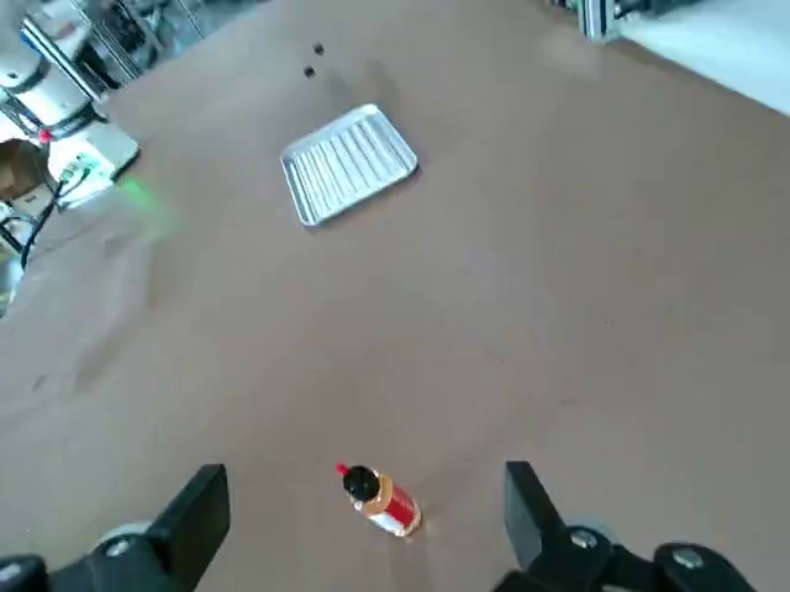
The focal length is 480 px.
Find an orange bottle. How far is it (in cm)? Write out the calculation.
Pixel: (377, 498)
Endpoints: (364, 514), (390, 478)
Apparent size = √((390 − 364)² + (514 − 478)²) = 44 px
Real size ≈ 3.2 cm
Distance = focal length × real size ÷ apparent size = 480 × 3.2 ÷ 44 = 34.9 cm
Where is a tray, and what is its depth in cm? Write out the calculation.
Pixel: (358, 154)
Endpoints: (291, 192), (398, 133)
Apparent size = √((398 − 291)² + (192 − 133)²) = 122 px
Real size ≈ 20.1 cm
Distance = focal length × real size ÷ apparent size = 480 × 20.1 ÷ 122 = 79.1 cm
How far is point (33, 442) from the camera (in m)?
0.65
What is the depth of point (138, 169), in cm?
111.6
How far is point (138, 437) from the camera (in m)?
0.58
